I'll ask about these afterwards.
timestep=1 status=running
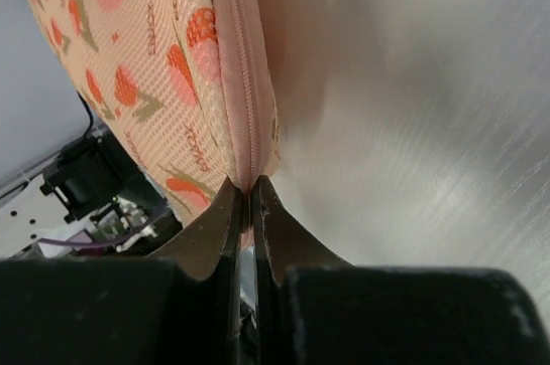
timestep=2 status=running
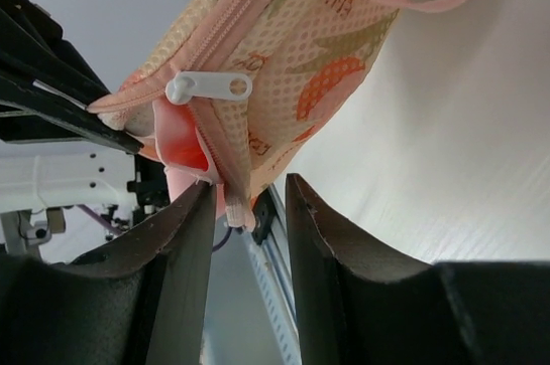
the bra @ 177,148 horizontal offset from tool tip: left by 23 millimeters
